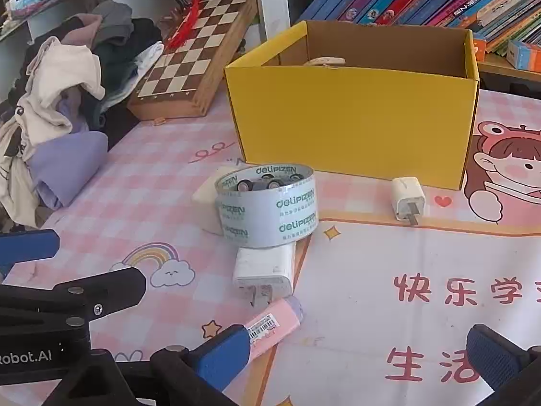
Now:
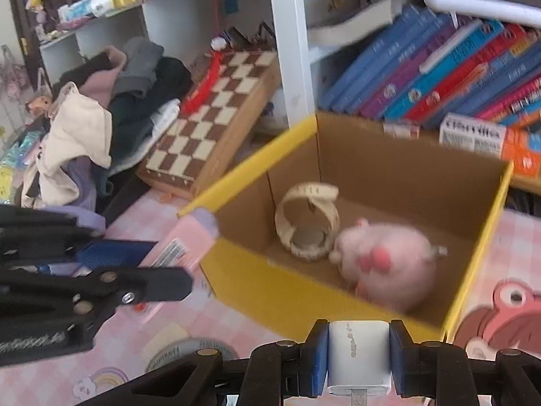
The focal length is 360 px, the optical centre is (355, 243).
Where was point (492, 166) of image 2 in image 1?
[457, 35]
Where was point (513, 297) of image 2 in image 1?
[494, 129]
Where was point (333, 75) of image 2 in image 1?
[302, 5]
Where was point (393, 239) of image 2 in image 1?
hidden
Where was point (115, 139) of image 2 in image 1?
[104, 75]
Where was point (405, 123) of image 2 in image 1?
hidden
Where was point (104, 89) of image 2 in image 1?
[85, 40]
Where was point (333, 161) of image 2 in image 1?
hidden
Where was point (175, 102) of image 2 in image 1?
[158, 42]
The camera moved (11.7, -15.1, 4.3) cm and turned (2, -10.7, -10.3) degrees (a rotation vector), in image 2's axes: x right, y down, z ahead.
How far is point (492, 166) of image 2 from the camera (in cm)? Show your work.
Match in image 1: (457, 35)
Lens distortion: too large to triangulate
Estimated depth ≈ 33.6 cm
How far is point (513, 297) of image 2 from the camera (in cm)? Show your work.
Match in image 1: (494, 129)
Lens distortion: too large to triangulate
Estimated depth ≈ 35.4 cm
